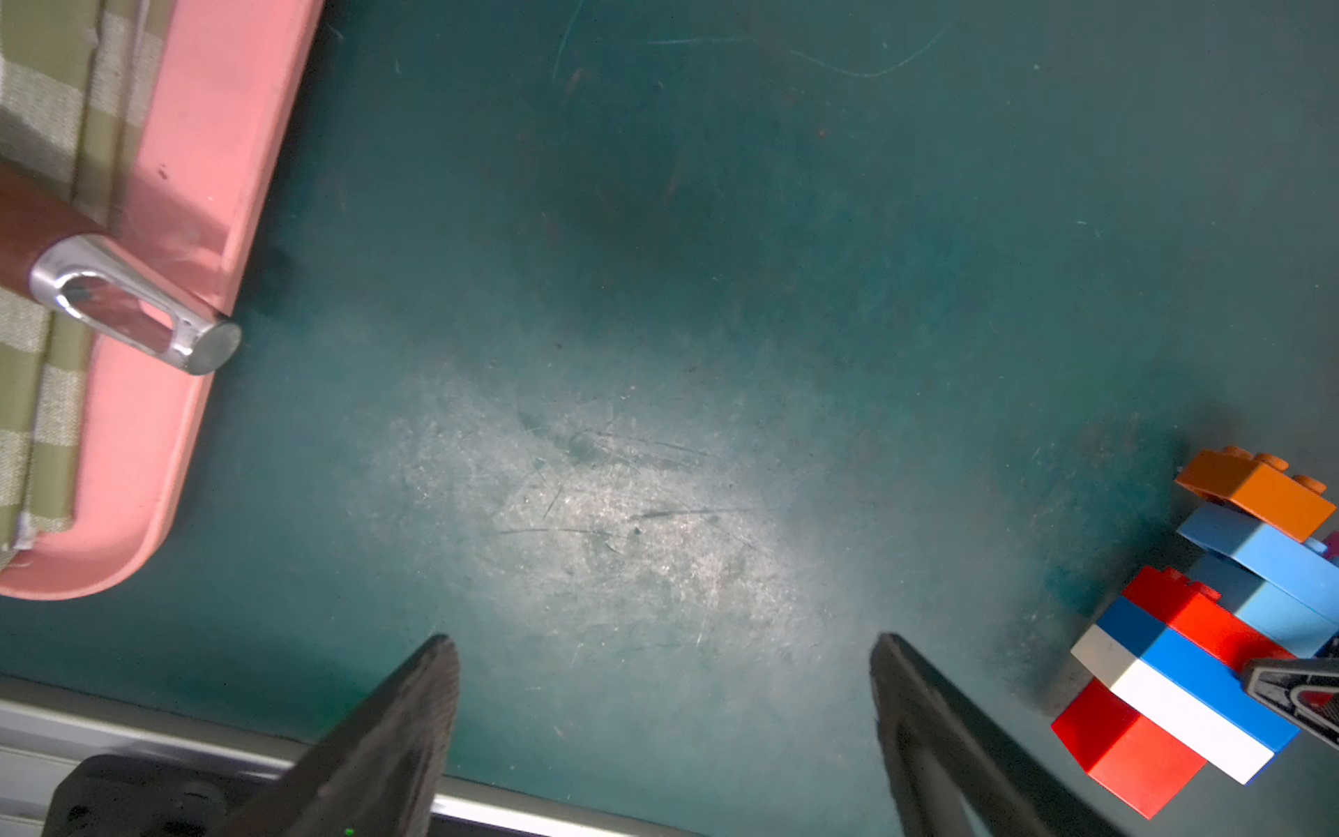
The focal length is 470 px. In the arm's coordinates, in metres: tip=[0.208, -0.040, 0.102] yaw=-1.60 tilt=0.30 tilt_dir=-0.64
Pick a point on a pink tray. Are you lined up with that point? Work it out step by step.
Pink tray: pixel (203, 143)
Going straight down, the gripper lands at: (624, 488)
Offset right in the image ≈ -0.119 m
Offset up in the image ≈ 0.110 m
Image right, in the arm's axes = (cos(yaw), sin(yaw)) = (cos(-1.60), sin(-1.60)) = (-0.029, -1.000)
Image up, in the arm's axes = (-sin(yaw), cos(yaw)) = (1.000, -0.029)
Move = offset right * image right + offset up * image up = -0.119 * (-0.029, -1.000) + 0.110 * (1.000, -0.029) = (0.113, 0.116) m
Target = tip + move = (0.208, -0.040) + (0.113, 0.116) = (0.321, 0.076) m
Distance to move = sqrt(0.113^2 + 0.116^2) = 0.162 m
Lined up (within 0.02 m)? 0.162 >= 0.02, so no
